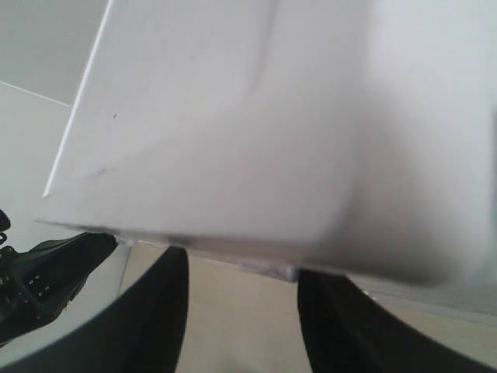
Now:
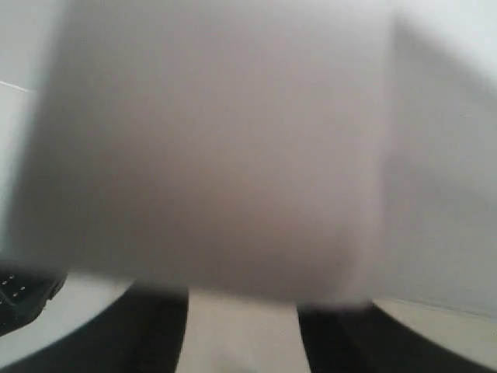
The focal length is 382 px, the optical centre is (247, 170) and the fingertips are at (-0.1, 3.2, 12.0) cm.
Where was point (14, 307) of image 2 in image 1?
[38, 306]
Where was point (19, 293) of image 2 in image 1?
[43, 293]
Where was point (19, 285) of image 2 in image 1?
[43, 285]
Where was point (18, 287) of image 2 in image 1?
[42, 287]
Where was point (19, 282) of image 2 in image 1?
[45, 282]
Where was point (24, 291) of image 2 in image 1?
[48, 291]
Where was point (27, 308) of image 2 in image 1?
[50, 307]
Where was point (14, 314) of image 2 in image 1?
[37, 313]
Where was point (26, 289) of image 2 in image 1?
[49, 289]
